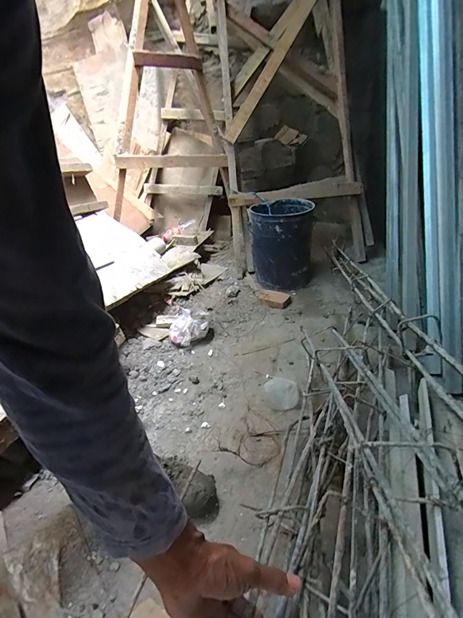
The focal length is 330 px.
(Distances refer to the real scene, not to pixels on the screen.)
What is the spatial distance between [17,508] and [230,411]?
53.5 cm

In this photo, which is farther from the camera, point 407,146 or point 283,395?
point 407,146

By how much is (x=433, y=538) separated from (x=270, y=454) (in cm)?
46.5

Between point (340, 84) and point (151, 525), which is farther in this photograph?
point (340, 84)

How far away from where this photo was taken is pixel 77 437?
0.269m

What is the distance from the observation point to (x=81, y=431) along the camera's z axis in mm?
270

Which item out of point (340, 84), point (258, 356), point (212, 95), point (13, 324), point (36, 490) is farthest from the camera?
point (212, 95)

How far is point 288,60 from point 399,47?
0.897 m

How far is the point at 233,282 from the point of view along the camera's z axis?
69.69 inches

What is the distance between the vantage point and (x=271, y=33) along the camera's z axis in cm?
193.6

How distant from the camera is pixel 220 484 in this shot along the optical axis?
0.738 meters

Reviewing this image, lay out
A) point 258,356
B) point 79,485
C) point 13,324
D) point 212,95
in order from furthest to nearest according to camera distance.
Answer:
point 212,95
point 258,356
point 79,485
point 13,324

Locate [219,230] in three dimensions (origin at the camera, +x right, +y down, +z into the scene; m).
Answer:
(-0.097, -0.619, 2.601)

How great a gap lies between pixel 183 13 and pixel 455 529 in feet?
7.419

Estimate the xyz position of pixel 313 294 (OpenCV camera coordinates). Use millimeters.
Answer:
(400, -73, 1603)

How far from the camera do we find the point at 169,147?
7.775 feet

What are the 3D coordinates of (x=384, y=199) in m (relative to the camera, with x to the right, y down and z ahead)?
(0.722, -0.516, 1.545)

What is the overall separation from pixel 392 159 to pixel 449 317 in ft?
2.712

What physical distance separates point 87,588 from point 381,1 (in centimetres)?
251.4

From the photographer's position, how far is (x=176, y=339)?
126.0cm

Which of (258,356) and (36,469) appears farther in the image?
(258,356)

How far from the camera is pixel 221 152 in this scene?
6.283ft

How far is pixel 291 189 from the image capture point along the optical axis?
2.026m
